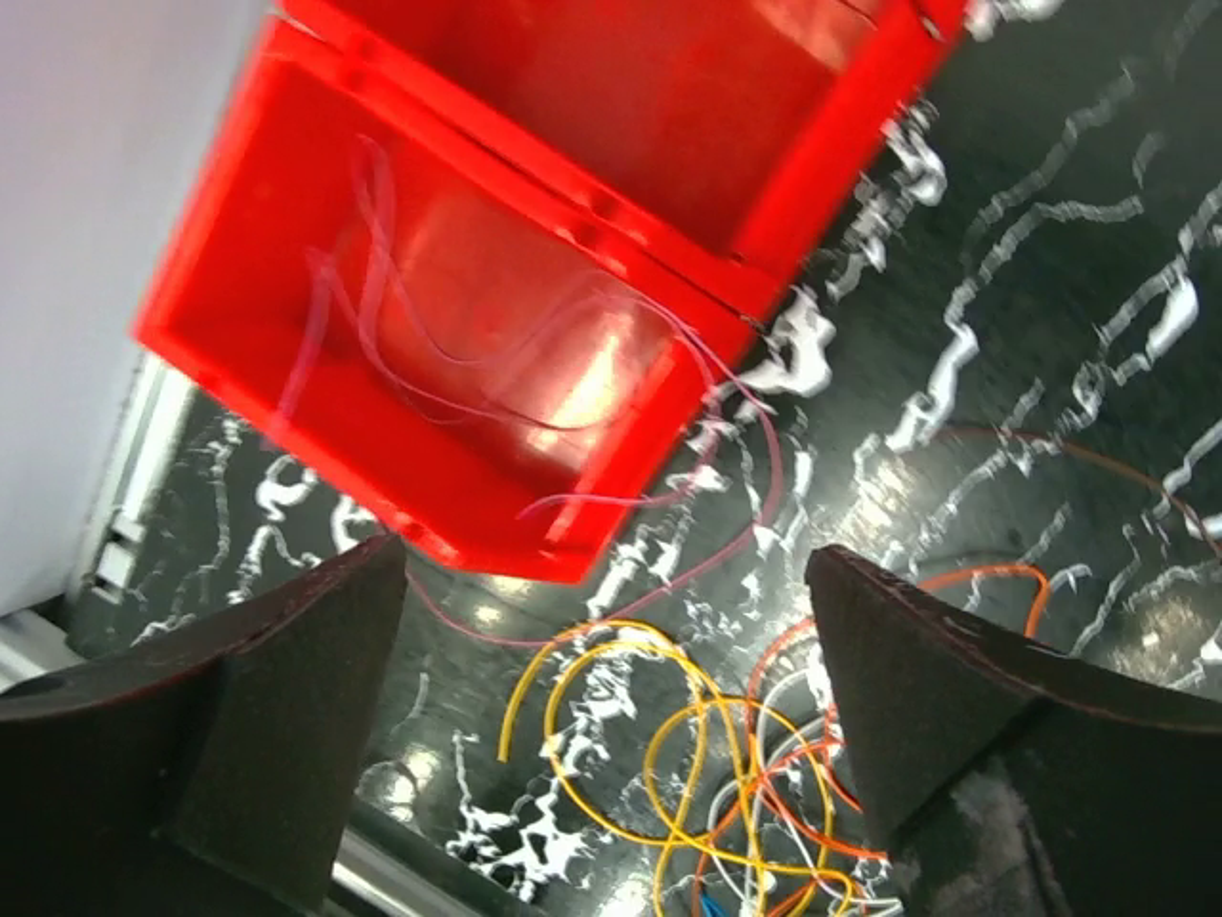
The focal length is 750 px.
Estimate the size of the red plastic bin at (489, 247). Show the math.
True size ≈ 18.3 cm
Edge pixels: (207, 168), (648, 480)
Size in pixels = √((648 − 207)² + (480 − 168)²) = 540 px
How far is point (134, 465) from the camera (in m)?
0.372
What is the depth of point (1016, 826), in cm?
7.2
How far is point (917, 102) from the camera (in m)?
0.266
